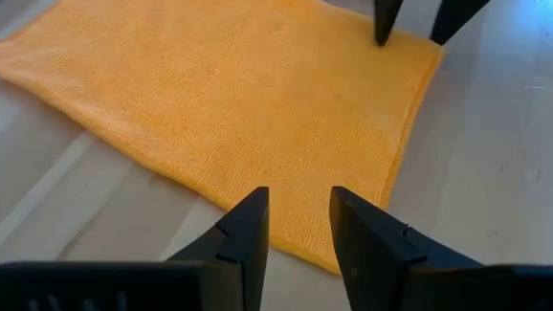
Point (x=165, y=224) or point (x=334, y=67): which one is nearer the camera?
point (x=165, y=224)
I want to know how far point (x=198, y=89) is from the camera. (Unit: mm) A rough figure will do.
229
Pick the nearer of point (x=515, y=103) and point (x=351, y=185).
point (x=351, y=185)
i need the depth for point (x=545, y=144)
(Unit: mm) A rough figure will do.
238
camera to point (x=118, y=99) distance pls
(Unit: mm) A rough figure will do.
218
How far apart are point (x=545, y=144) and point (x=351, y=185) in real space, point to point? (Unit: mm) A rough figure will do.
161
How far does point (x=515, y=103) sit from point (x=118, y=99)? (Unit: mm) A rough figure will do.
310
